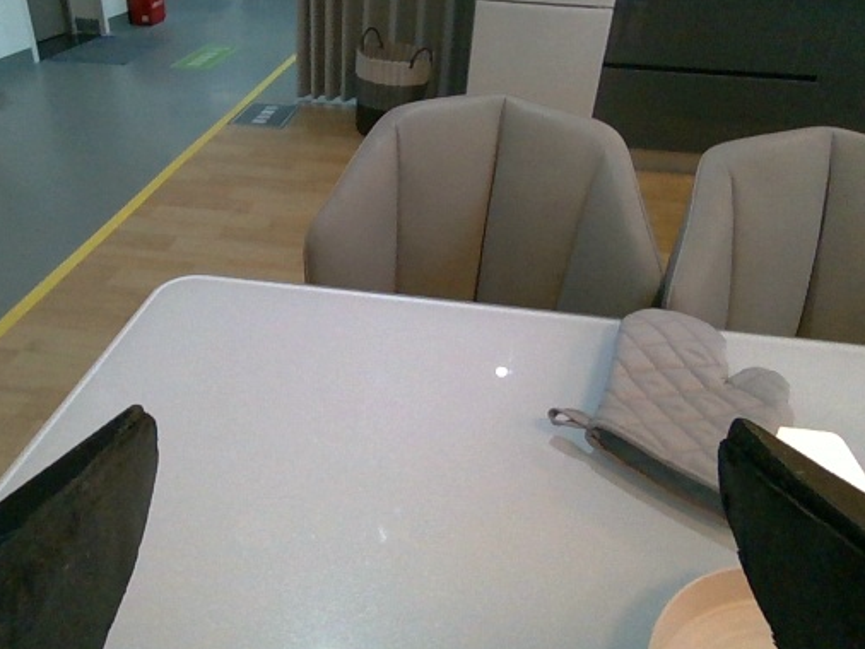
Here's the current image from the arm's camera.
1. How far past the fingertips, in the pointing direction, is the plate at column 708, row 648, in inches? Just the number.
7.0
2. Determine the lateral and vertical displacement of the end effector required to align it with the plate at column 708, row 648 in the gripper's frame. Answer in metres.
right by 0.203, down by 0.337
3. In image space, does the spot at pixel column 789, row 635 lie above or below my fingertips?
below
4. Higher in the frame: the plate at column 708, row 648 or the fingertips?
the fingertips
